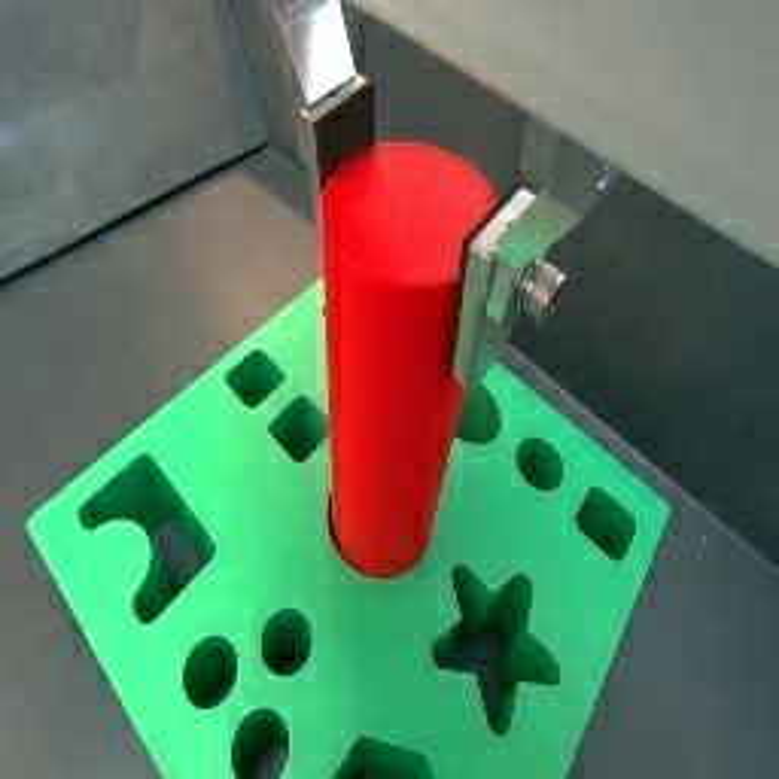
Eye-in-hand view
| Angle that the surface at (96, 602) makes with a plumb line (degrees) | 88 |
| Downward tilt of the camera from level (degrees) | 49 |
